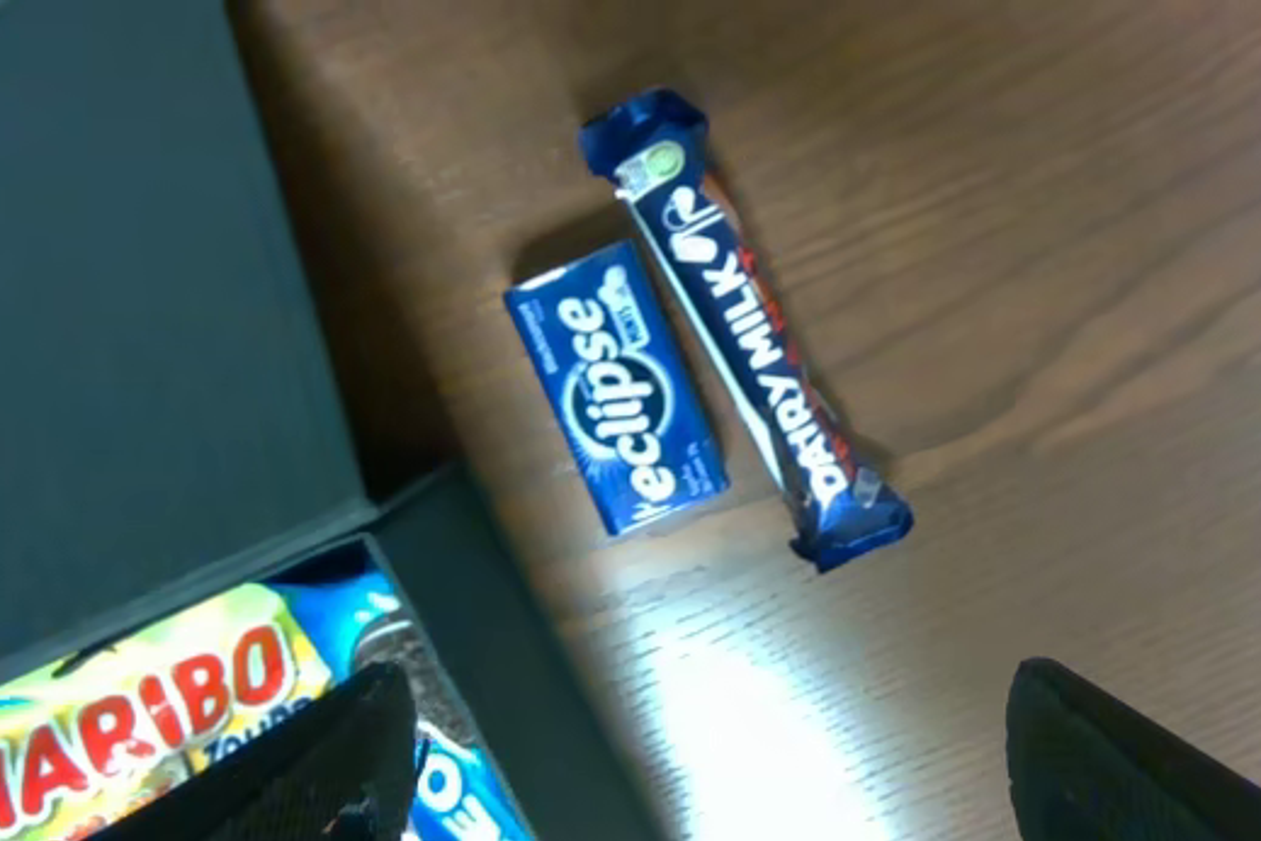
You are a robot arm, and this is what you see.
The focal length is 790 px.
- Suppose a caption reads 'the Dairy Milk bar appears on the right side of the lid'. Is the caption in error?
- no
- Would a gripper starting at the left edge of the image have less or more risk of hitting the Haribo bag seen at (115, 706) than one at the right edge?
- more
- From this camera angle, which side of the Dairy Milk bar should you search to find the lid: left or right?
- left
